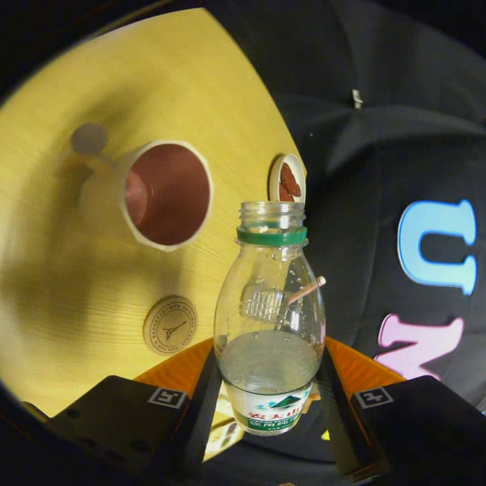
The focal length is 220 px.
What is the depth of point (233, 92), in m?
0.334
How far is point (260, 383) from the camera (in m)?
0.093
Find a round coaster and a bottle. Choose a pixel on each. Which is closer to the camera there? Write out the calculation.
Round coaster: at (170, 319), depth ≈ 27.9 cm
Bottle: at (269, 314), depth ≈ 9.3 cm
Compare the depths: 9.3 < 27.9
Answer: bottle
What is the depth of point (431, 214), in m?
0.551
